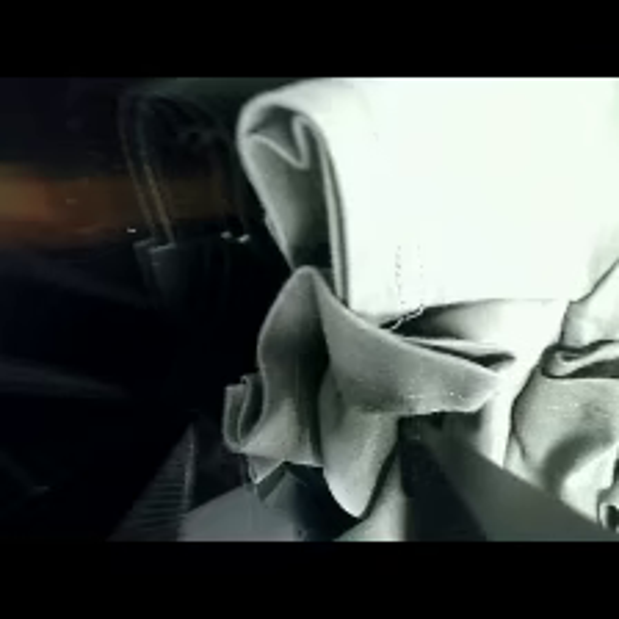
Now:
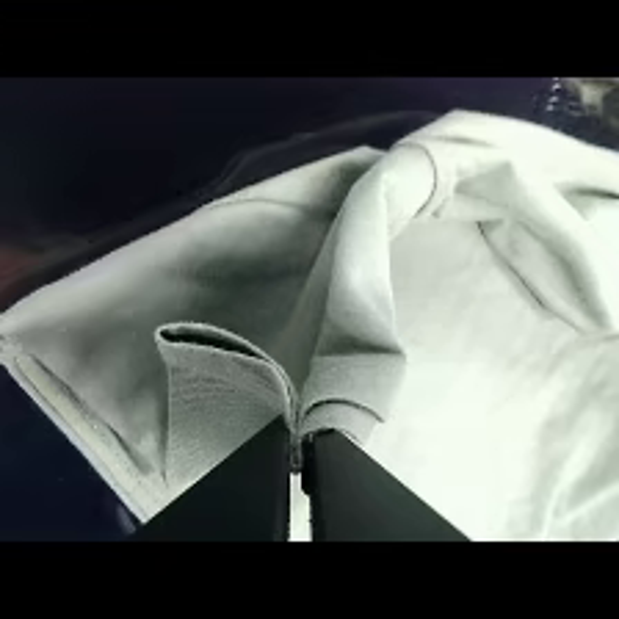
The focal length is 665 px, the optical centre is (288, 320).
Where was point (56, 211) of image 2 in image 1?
out of view
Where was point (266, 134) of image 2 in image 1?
out of view
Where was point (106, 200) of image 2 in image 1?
out of view
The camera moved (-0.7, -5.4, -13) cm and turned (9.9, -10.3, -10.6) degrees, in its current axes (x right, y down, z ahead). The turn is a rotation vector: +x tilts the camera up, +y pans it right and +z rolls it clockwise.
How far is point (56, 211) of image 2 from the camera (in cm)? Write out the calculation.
In image 1: out of view, so can't triangulate
Depth by eye ≈ 20.9 cm
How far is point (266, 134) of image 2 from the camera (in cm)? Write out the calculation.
In image 1: out of view, so can't triangulate
Depth by eye ≈ 24.0 cm
